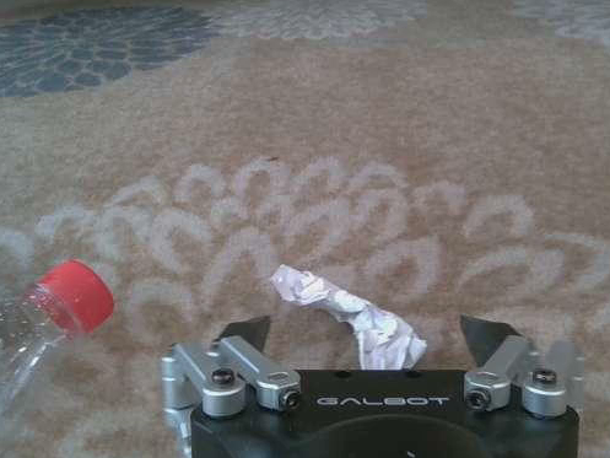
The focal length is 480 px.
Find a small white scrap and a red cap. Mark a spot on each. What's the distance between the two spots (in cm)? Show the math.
Small white scrap: pixel (390, 344), depth ≈ 20.6 cm
Red cap: pixel (71, 281), depth ≈ 20.5 cm
Difference in the image plane ≈ 14.0 cm
Depth difference = 20.6 − 20.5 = 0.1 cm
Distance = √(difference in the image plane² + depth difference²) = √(14.0² + 0.1²) = 14.0 cm
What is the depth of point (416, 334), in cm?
22.7
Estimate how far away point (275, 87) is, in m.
0.475
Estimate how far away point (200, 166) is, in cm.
36.1
